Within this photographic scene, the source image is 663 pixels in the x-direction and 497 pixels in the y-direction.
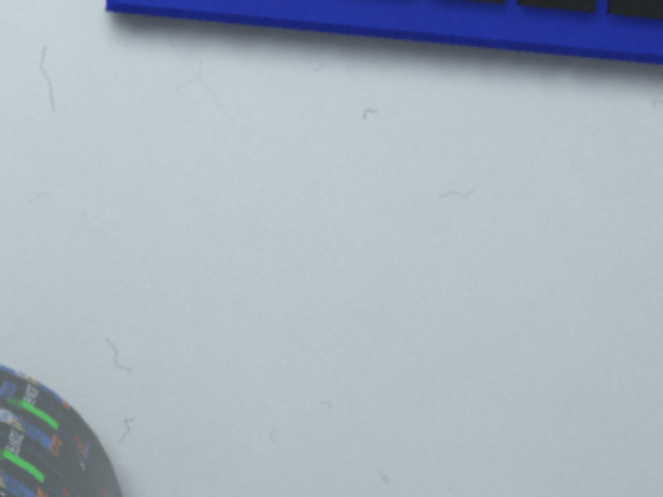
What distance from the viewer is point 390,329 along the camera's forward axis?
532 millimetres

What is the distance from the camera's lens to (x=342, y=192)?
1.731ft

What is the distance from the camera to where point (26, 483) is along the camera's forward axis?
1.409 feet

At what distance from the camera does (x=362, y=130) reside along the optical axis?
526 millimetres

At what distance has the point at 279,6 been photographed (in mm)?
508

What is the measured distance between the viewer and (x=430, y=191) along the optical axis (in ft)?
1.74
